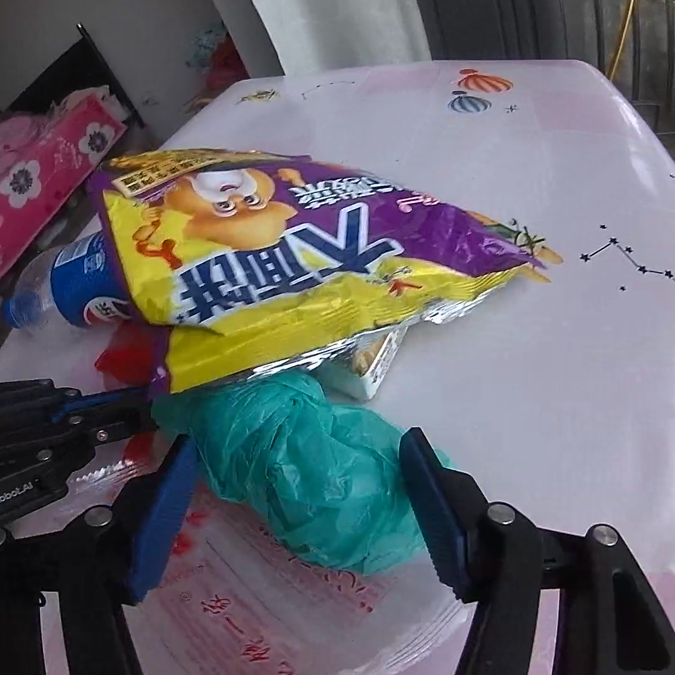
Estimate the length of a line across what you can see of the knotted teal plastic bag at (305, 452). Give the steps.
True span ≈ 4.0 cm
Endpoints: (259, 513), (342, 405)
Span in pixels = √((342 − 259)² + (513 − 405)²) = 136 px
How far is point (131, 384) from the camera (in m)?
0.211
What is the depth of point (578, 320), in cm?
13.9
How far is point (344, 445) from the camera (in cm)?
10.1
